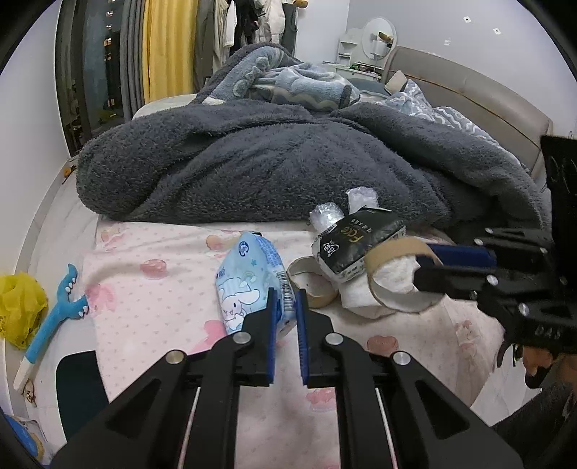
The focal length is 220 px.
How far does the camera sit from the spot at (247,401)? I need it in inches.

4.6 inches

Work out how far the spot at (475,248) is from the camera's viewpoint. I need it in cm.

10.7 centimetres

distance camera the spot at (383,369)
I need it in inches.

2.6 inches

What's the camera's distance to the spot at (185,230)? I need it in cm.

21.3 centimetres

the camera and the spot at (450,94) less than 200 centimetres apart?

yes

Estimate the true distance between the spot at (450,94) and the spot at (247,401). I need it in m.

1.947 metres

